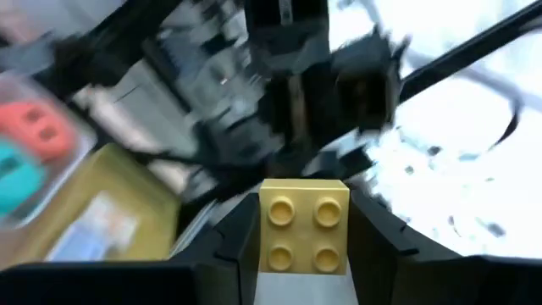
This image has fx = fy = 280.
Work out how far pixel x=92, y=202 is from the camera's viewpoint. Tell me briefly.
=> Maybe 45.2 centimetres.
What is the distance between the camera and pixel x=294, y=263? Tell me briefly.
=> Estimated at 10.0 centimetres.
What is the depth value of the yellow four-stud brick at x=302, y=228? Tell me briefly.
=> The depth is 10.0 centimetres.
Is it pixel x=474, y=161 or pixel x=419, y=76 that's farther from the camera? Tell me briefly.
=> Pixel x=474, y=161 is further.
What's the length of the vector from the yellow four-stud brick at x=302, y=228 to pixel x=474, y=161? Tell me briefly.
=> That's roughly 379.5 centimetres.
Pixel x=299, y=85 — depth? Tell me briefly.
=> Close to 22.8 centimetres.
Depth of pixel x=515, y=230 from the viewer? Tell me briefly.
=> 285.1 centimetres.
